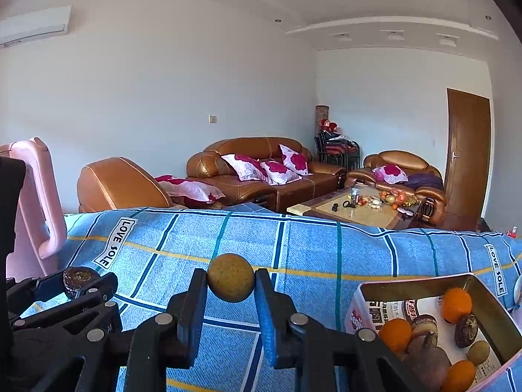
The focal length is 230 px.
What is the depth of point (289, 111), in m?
3.35
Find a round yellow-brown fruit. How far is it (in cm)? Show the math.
Pixel: (230, 274)
Opposite edges: (230, 253), (230, 302)
Apparent span = 302 - 253 = 49 px
Actual span ~ 2.5 cm
Depth = focal length * actual span / apparent span = 230 * 2.5 / 49 = 11.7 cm
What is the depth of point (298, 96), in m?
3.40
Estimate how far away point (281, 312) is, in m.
0.08
